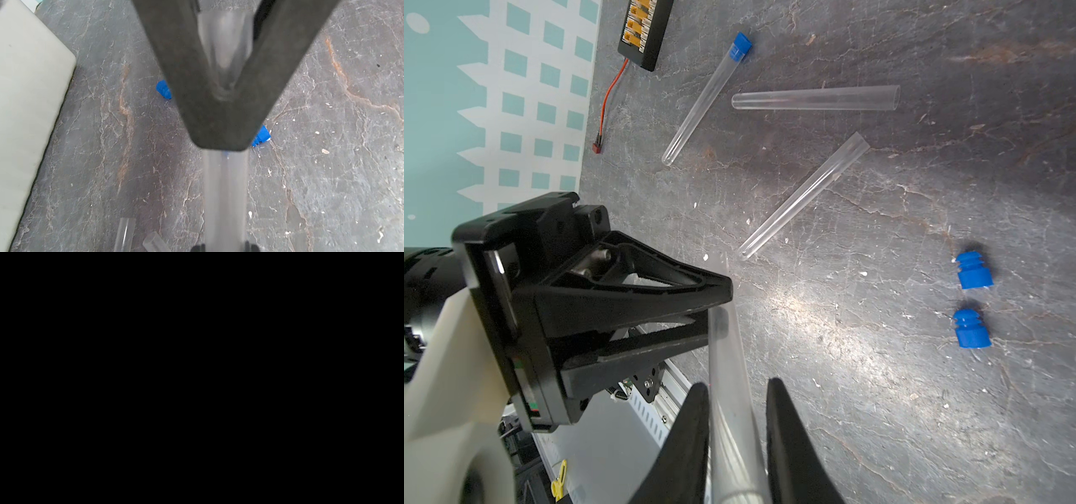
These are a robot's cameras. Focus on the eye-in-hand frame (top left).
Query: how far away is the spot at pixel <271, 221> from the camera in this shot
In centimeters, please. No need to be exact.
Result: 21 cm
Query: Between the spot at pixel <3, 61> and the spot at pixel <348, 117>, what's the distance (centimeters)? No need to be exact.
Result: 36 cm
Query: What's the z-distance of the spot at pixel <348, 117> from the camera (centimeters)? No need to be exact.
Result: 22 cm
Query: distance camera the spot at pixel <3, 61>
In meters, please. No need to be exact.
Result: 0.28 m
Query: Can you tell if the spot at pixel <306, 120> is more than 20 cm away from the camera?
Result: Yep
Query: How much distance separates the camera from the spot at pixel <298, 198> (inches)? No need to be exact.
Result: 8 in
